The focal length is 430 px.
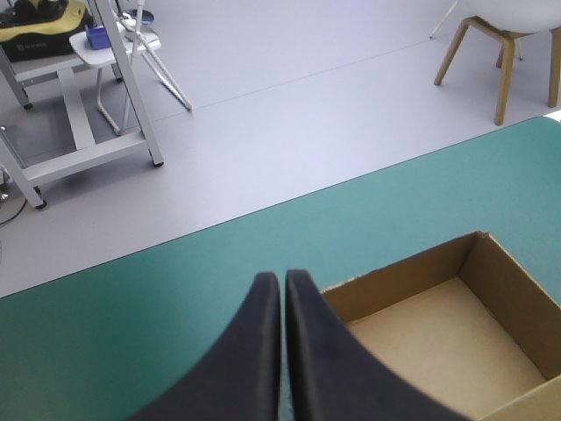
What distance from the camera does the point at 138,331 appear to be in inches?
25.21

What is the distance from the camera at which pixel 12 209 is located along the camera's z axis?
1956 millimetres

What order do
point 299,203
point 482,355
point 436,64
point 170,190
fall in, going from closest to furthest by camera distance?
1. point 482,355
2. point 299,203
3. point 170,190
4. point 436,64

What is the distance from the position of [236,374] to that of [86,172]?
2210 mm

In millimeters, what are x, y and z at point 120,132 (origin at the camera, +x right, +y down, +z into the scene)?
(-839, -301, 2339)

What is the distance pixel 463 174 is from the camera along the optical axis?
81.4cm

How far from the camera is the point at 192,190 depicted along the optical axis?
1908 millimetres

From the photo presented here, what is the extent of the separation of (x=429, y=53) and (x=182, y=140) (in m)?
1.488

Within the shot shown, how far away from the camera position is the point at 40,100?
2.730 metres

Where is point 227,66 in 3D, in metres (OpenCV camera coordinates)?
(-0.299, -0.743, 2.628)

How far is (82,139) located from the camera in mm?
2157

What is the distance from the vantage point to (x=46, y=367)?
2.013ft

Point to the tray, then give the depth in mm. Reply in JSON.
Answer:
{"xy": [438, 337], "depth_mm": 596}

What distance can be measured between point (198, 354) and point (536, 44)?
2672 mm

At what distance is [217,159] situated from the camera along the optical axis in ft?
6.665

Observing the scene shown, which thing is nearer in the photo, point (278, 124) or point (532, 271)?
point (532, 271)

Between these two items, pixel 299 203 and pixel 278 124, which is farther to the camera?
pixel 278 124

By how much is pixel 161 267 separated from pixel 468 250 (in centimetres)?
47.6
